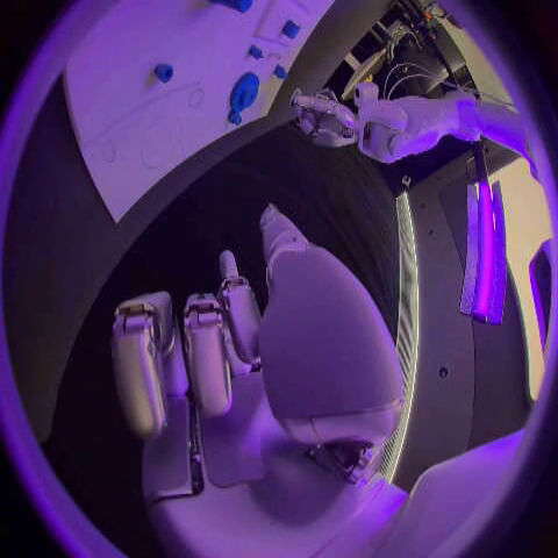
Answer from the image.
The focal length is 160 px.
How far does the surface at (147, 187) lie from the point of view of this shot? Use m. 0.163 m
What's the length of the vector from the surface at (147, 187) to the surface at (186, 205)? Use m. 0.120 m
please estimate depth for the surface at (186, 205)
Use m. 0.281 m
